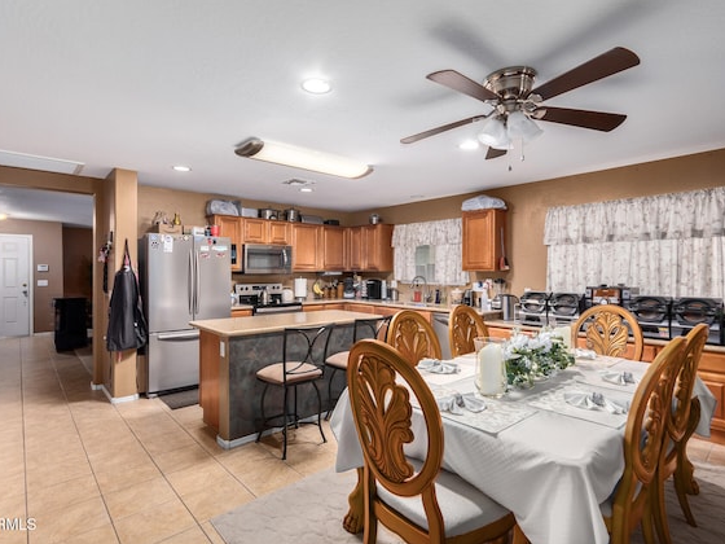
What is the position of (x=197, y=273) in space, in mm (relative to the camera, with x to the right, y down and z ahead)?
(-1849, 23, 4548)

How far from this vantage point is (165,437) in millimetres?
3251

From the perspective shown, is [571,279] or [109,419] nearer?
[109,419]

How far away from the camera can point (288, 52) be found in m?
1.93

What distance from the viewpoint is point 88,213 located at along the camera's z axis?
7.04m

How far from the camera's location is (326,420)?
365 centimetres

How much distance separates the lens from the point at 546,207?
15.2ft

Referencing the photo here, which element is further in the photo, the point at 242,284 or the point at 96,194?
the point at 242,284

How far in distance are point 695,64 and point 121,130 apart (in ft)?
11.6

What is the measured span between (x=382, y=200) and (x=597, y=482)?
5.01 m

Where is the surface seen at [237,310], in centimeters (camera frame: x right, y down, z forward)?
(-155, 47, 503)

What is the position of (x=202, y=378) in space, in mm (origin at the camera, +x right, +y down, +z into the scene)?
(-1390, 929, 3527)

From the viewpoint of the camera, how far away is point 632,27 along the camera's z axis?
1749 mm

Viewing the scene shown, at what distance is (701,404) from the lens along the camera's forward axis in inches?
84.3

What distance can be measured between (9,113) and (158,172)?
1.68 metres

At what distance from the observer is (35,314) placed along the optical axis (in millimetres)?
8175

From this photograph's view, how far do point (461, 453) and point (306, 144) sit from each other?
262cm

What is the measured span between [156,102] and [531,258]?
4.05 m

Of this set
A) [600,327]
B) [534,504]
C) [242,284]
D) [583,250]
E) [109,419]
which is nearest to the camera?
[534,504]

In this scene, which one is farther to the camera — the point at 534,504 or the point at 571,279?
the point at 571,279

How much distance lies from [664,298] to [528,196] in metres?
1.84

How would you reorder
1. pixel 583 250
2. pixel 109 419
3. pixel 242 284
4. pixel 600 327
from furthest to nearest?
pixel 242 284
pixel 583 250
pixel 109 419
pixel 600 327

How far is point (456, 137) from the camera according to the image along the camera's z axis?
320 centimetres
